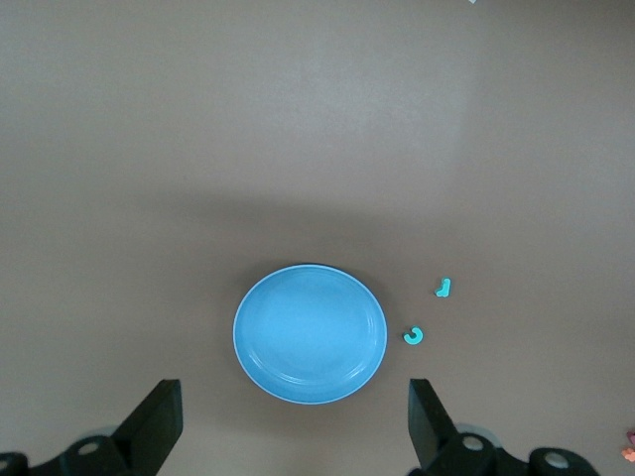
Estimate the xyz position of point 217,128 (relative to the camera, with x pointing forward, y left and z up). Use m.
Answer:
(0.456, 0.122, 0.136)

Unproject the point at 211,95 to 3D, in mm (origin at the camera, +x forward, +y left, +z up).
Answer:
(447, 127, 171)

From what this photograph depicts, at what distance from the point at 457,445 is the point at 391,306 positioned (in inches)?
16.13

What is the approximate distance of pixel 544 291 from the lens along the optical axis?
0.50m

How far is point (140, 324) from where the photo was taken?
0.52m

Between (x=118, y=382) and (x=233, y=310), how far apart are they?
0.660 ft

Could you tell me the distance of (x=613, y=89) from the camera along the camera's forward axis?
443 mm

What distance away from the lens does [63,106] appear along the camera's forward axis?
1.480 feet

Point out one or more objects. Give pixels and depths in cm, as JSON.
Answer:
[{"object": "blue plate", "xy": [310, 332], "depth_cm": 51.4}]

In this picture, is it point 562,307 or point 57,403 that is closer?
point 562,307

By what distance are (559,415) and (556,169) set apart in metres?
0.35

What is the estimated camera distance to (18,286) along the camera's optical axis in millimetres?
505

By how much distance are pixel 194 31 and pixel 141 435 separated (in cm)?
44.1

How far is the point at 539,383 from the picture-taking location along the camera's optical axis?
534 mm

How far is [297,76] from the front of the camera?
44.2 cm

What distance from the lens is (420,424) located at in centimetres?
13.3

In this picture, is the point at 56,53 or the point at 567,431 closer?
the point at 56,53

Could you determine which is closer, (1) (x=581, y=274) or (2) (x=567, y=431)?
(1) (x=581, y=274)
